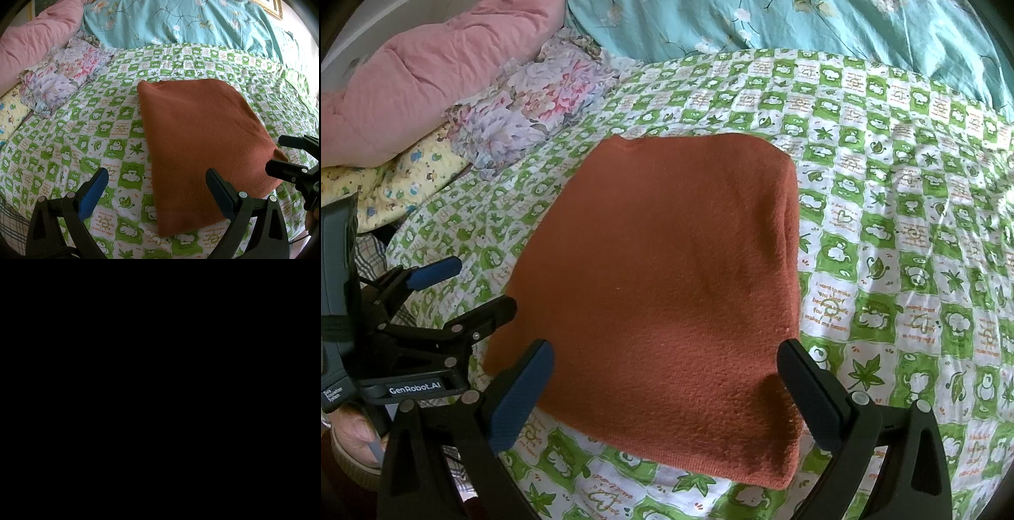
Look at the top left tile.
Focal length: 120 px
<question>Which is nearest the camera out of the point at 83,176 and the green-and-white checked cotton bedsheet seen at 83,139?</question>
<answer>The point at 83,176.</answer>
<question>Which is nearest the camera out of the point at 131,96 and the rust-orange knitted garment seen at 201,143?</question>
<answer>The rust-orange knitted garment seen at 201,143.</answer>
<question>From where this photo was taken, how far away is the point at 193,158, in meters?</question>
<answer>0.156 m.</answer>
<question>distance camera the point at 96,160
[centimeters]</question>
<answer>20.7 cm.</answer>
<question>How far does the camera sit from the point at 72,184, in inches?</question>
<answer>6.8 in.</answer>
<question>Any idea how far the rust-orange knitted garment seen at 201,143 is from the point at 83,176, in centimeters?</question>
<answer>20.1 cm.</answer>
